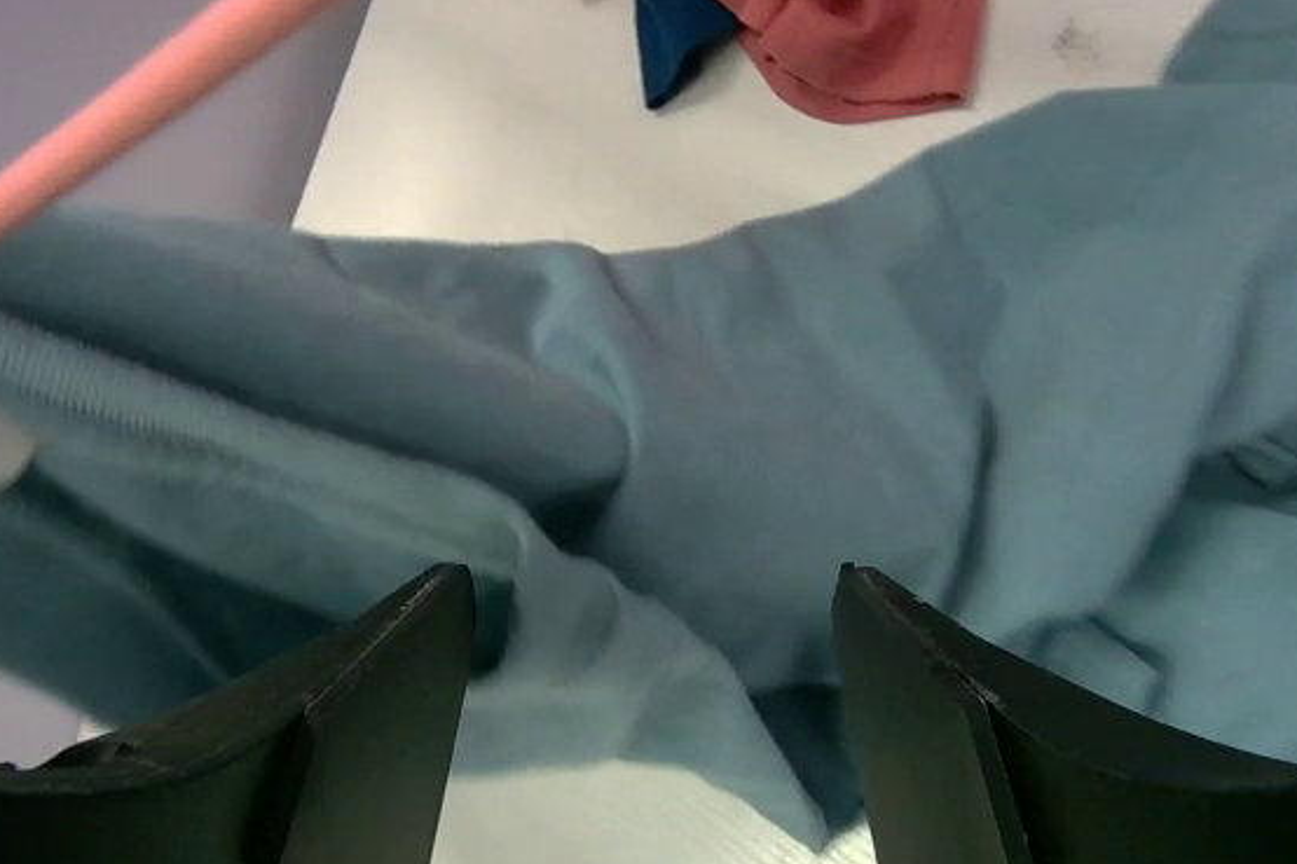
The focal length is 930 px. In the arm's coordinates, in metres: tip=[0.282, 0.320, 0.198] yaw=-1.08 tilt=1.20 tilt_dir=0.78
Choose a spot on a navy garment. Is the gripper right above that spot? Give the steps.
Navy garment: pixel (682, 22)
Spot straight below the gripper: (1017, 640)
Error right in the image ≈ -0.108 m
Error up in the image ≈ 0.273 m
Image right, in the arm's axes = (cos(yaw), sin(yaw)) = (cos(-1.08), sin(-1.08)) = (0.471, -0.882)
Image up, in the arm's axes = (-sin(yaw), cos(yaw)) = (0.882, 0.471)
Move = error right × image right + error up × image up = -0.108 × (0.471, -0.882) + 0.273 × (0.882, 0.471) = (0.190, 0.224) m
New position = tip + move = (0.282, 0.320) + (0.190, 0.224) = (0.472, 0.544) m
Length of the move = √(0.190² + 0.224²) = 0.294 m
Lined up (within 0.02 m)? 0.294 ≥ 0.02, so no
